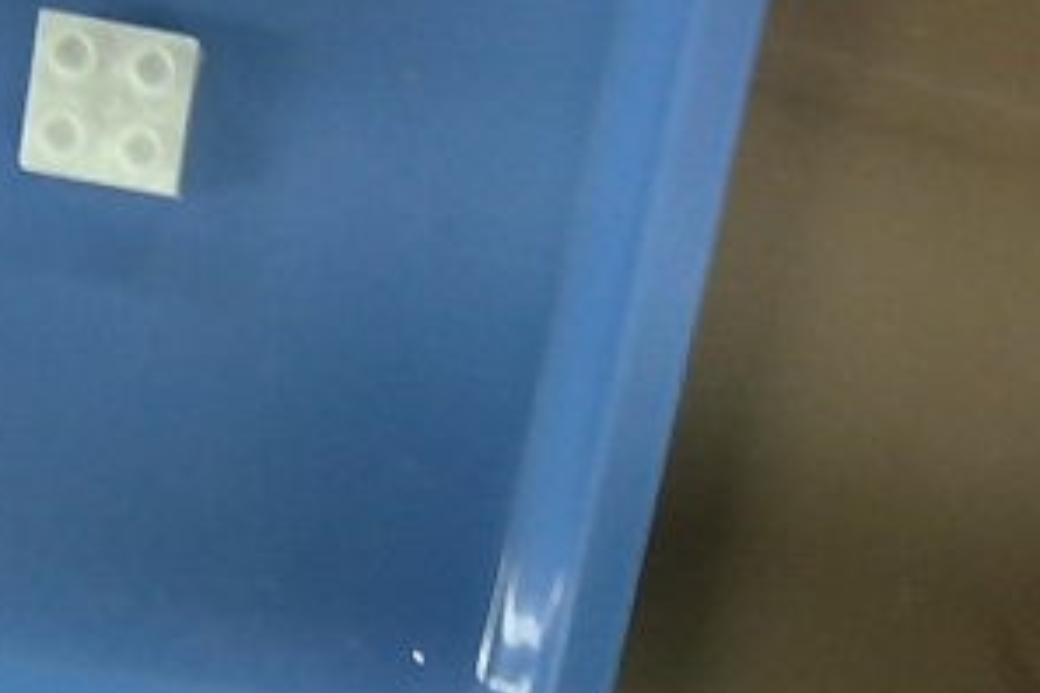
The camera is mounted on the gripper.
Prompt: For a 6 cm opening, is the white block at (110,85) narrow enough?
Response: Yes.

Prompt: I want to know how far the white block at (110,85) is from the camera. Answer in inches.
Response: Depth: 14 in.

